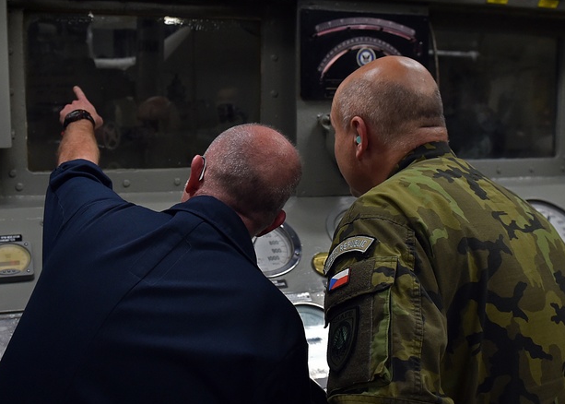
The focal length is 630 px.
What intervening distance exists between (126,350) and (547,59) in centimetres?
319

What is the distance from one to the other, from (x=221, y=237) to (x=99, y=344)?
0.33m

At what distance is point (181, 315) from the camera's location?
1234 mm

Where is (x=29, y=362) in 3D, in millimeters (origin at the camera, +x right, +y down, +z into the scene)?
(-525, 331, 1284)

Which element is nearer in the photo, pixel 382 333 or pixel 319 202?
pixel 382 333

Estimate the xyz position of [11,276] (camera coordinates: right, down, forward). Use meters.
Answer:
(-0.95, 0.26, 2.17)

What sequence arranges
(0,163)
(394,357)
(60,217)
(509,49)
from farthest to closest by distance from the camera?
(509,49), (0,163), (60,217), (394,357)

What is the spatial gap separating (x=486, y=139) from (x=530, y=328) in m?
2.30

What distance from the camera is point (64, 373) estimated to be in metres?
1.23

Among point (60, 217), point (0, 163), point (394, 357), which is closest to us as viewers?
point (394, 357)

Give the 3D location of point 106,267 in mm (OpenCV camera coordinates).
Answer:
(-363, 134, 1282)

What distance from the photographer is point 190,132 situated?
2.91m

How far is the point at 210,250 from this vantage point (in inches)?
51.6

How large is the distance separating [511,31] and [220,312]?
9.39 ft

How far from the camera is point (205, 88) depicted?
291 cm

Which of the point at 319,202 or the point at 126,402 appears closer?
the point at 126,402

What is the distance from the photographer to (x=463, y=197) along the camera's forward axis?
4.58ft

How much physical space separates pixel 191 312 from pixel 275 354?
0.19 metres

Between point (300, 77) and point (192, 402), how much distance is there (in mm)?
1923

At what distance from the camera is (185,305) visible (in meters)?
1.24

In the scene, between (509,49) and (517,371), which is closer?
(517,371)

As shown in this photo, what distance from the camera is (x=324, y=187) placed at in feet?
9.66

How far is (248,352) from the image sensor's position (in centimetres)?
124
